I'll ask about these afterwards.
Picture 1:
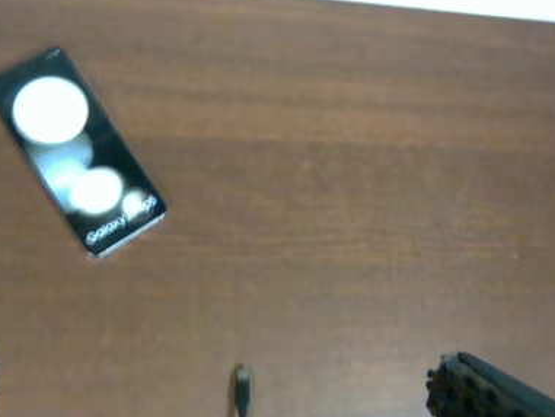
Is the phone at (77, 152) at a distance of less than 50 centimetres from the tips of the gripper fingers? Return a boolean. true
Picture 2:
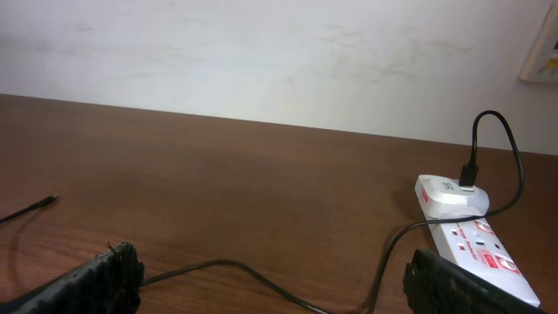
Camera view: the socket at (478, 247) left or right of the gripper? right
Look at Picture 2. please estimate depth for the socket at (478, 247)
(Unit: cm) 30.0 centimetres
